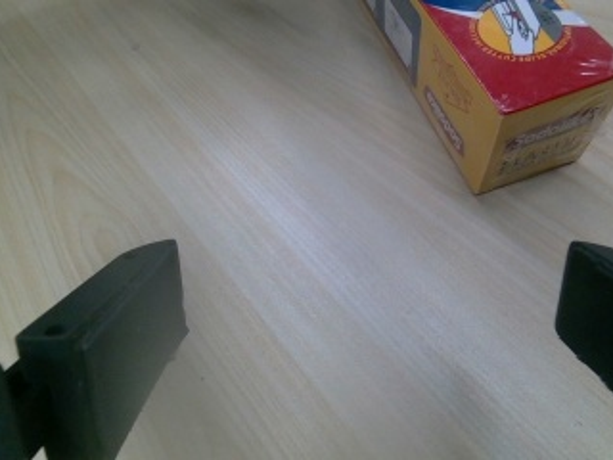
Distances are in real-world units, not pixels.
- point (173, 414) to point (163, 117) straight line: 15.3 centimetres
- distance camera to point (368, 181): 19.1 centimetres
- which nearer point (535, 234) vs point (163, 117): point (535, 234)
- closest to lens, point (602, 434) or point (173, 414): point (602, 434)
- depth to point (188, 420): 15.4 centimetres
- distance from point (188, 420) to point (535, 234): 15.2 centimetres
